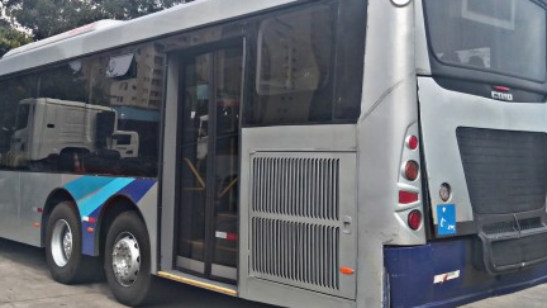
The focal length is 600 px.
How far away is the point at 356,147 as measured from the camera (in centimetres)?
427

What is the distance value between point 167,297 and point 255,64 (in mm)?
2949

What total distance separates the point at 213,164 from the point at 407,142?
7.11 ft

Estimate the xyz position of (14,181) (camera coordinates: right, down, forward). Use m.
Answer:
(-3.80, 0.41, 8.82)

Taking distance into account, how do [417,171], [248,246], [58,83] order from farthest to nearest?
[58,83], [248,246], [417,171]

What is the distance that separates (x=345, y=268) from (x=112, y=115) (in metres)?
3.69

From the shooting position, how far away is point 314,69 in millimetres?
4617

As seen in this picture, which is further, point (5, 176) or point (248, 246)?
point (5, 176)

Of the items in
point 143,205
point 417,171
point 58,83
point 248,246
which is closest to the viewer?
point 417,171

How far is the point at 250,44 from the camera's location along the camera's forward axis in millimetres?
5152

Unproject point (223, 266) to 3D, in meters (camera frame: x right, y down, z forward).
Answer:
(-0.46, 1.03, 5.48)

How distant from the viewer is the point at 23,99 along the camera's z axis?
8658 millimetres

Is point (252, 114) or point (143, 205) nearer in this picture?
point (252, 114)

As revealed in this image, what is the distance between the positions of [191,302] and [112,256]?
1033 millimetres

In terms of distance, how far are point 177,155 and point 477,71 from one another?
3.00 m

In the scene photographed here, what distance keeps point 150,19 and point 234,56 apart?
141cm

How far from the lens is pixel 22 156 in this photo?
339 inches

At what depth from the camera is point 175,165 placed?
607cm

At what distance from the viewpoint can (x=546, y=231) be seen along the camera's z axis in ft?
16.9

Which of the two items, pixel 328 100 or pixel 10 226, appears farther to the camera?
pixel 10 226

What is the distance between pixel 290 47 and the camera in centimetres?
481

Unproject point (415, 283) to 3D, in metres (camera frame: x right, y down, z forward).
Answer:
(0.97, 0.88, 4.09)

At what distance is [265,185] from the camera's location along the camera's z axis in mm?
4925
